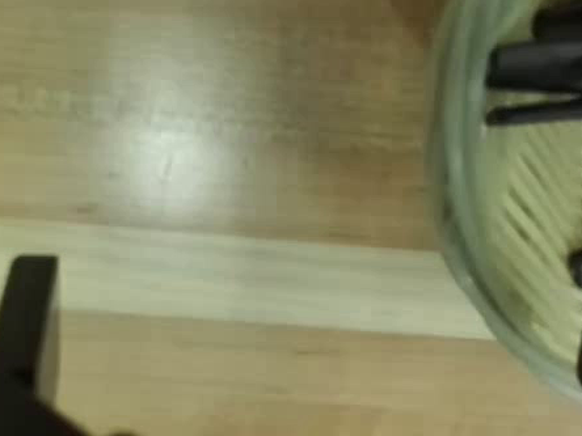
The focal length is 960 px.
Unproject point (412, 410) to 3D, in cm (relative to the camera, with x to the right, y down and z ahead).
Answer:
(3.2, 5.2, 26.8)

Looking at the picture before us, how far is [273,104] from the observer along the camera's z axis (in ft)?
0.688

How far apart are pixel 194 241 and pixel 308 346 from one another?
0.045m

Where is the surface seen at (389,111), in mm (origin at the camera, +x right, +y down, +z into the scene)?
(21, -23, 216)

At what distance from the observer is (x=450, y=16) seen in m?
0.156

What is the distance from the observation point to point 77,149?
20.8 centimetres

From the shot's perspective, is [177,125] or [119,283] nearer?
[177,125]

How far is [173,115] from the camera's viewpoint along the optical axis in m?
0.207

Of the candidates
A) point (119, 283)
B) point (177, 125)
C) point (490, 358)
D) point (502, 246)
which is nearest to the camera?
point (502, 246)

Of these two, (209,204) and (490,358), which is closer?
(209,204)

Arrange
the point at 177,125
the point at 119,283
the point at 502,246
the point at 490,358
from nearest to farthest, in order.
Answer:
the point at 502,246
the point at 177,125
the point at 119,283
the point at 490,358

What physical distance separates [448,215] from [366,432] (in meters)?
0.115

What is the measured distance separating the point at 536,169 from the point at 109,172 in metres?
0.090

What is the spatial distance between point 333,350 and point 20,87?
106 millimetres

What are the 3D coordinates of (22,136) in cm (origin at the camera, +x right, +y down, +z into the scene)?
(-5.8, -1.8, 20.4)

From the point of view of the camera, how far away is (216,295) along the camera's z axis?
23.6 cm

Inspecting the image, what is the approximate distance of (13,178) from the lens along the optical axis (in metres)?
0.209

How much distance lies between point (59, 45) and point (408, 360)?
0.124 m

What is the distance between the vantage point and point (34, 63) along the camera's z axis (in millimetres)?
195

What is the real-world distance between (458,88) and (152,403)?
0.133 meters

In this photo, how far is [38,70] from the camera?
7.72 inches

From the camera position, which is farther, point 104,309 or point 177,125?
point 104,309

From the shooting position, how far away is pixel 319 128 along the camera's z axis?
215mm
